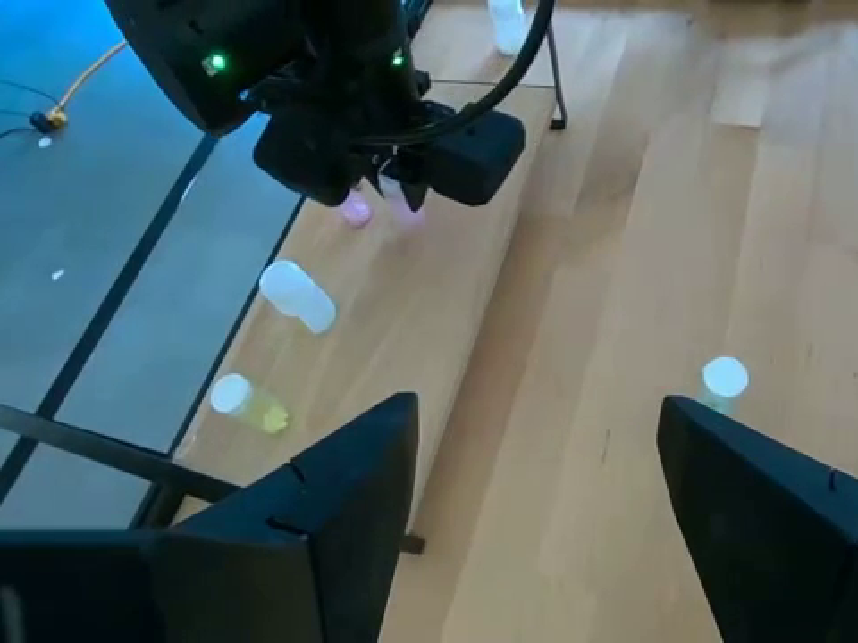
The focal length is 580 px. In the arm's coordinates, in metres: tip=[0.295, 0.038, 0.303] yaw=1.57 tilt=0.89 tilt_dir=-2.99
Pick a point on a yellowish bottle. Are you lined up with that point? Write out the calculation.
Yellowish bottle: at (242, 400)
Going straight down, the gripper lands at: (593, 593)
Error right in the picture ≈ -0.212 m
Error up in the picture ≈ 0.108 m
Picture right, in the arm's axes = (cos(yaw), sin(yaw)) = (cos(1.57), sin(1.57)) = (0.001, 1.000)
Picture up, in the arm's axes = (-sin(yaw), cos(yaw)) = (-1.000, 0.001)
Move = error right × picture right + error up × picture up = -0.212 × (0.001, 1.000) + 0.108 × (-1.000, 0.001) = (-0.108, -0.212) m
Goal = tip + move = (0.295, 0.038) + (-0.108, -0.212) = (0.187, -0.174) m
Length of the move = √((-0.108)² + (-0.212)²) = 0.238 m
Lined up (within 0.02 m)? 0.238 ≥ 0.02, so no
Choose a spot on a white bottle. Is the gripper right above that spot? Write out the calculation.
White bottle: at (290, 288)
Going straight down, the gripper lands at: (593, 593)
Error right in the picture ≈ -0.192 m
Error up in the picture ≈ 0.190 m
Picture right, in the arm's axes = (cos(yaw), sin(yaw)) = (cos(1.57), sin(1.57)) = (0.001, 1.000)
Picture up, in the arm's axes = (-sin(yaw), cos(yaw)) = (-1.000, 0.001)
Move = error right × picture right + error up × picture up = -0.192 × (0.001, 1.000) + 0.190 × (-1.000, 0.001) = (-0.190, -0.192) m
Goal = tip + move = (0.295, 0.038) + (-0.190, -0.192) = (0.105, -0.154) m
Length of the move = √((-0.190)² + (-0.192)²) = 0.270 m
Lined up (within 0.02 m)? 0.270 ≥ 0.02, so no
